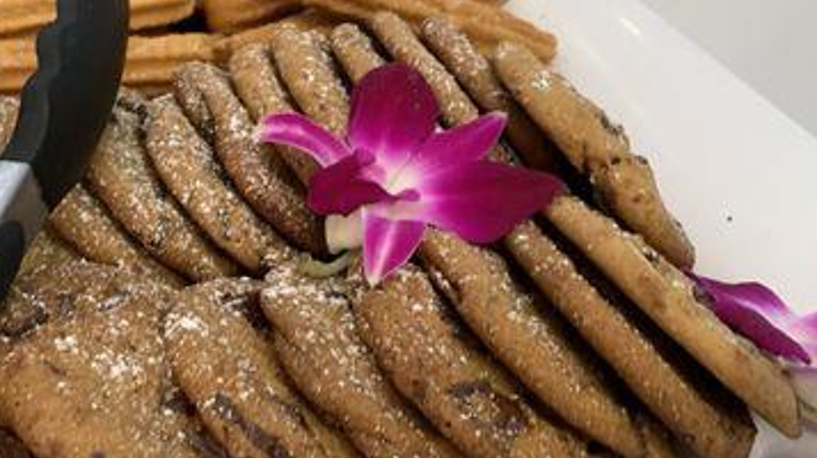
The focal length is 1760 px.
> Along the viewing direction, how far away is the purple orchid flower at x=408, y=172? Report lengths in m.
0.469 meters.
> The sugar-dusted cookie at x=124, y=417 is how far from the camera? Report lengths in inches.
16.4 inches.
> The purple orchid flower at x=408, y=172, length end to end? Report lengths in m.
0.078 meters.
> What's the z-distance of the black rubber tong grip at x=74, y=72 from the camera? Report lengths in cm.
45.6 centimeters.
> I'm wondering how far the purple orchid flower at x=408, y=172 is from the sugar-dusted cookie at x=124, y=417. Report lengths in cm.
10.7 centimeters.
